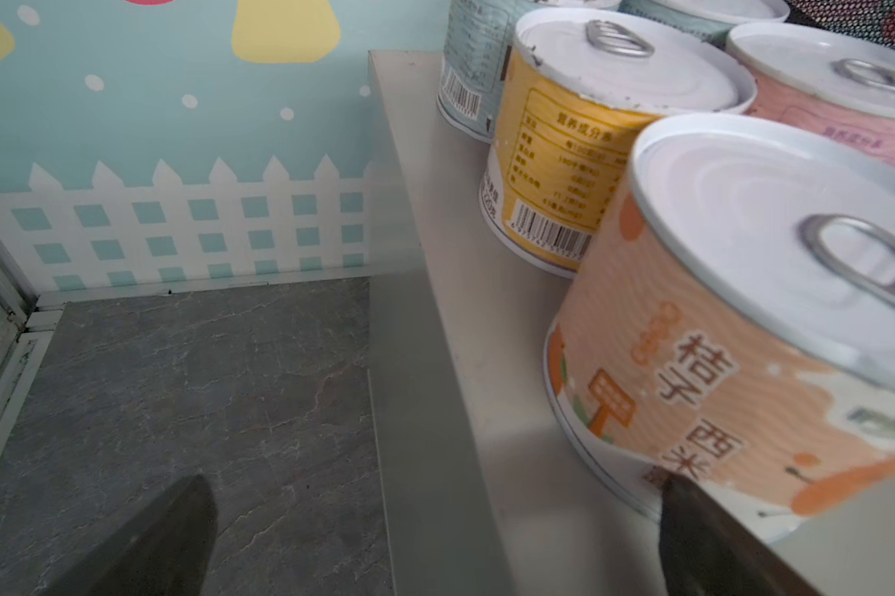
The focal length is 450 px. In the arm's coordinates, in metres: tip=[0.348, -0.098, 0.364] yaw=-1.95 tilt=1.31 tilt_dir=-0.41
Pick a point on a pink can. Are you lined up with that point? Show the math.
Pink can: at (843, 87)
Spot straight below the gripper: below the image
Error right in the image: about 0.136 m
Error up in the image: about 0.108 m
Image right, in the arm's axes = (cos(yaw), sin(yaw)) = (cos(-1.95), sin(-1.95)) = (-0.370, -0.929)
Image up, in the arm's axes = (-sin(yaw), cos(yaw)) = (0.929, -0.370)
Move = error right * image right + error up * image up = 0.136 * (-0.370, -0.929) + 0.108 * (0.929, -0.370) = (0.050, -0.166) m
Target = tip + move = (0.348, -0.098) + (0.050, -0.166) = (0.398, -0.264) m
Length of the move = sqrt(0.050^2 + (-0.166)^2) = 0.173 m
Lined up (within 0.02 m)? 0.173 >= 0.02, so no
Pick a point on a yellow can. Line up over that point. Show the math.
Yellow can: at (544, 198)
Spot straight below the gripper: below the image
Error right in the image: about 0.038 m
Error up in the image: about 0.083 m
Image right, in the arm's axes = (cos(yaw), sin(yaw)) = (cos(-1.95), sin(-1.95)) = (-0.370, -0.929)
Image up, in the arm's axes = (-sin(yaw), cos(yaw)) = (0.929, -0.370)
Move = error right * image right + error up * image up = 0.038 * (-0.370, -0.929) + 0.083 * (0.929, -0.370) = (0.063, -0.066) m
Target = tip + move = (0.348, -0.098) + (0.063, -0.066) = (0.411, -0.164) m
Length of the move = sqrt(0.063^2 + (-0.066)^2) = 0.091 m
Lined up already (within 0.02 m)? 0.091 >= 0.02, so no
